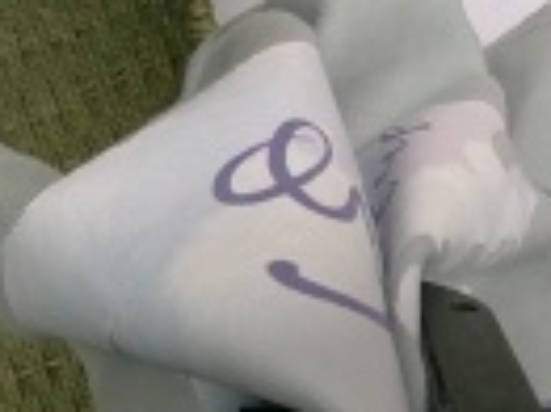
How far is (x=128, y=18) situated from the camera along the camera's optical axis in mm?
392

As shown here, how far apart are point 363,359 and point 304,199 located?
19 millimetres

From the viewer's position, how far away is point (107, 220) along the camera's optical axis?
0.357 feet

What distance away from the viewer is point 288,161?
101mm

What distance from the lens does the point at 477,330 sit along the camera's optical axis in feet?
0.353

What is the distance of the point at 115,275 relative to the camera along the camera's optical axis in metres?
0.107

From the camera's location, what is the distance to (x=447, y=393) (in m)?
0.088

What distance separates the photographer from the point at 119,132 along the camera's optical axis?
38.6 centimetres

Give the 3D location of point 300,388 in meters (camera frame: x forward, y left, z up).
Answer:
(0.089, -0.002, -0.018)

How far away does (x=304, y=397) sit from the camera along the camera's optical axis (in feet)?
0.292

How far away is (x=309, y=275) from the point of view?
0.094m

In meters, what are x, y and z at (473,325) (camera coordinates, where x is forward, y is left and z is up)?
(0.109, -0.024, -0.015)

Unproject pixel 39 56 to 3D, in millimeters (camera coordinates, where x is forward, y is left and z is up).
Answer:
(390, 98, 61)
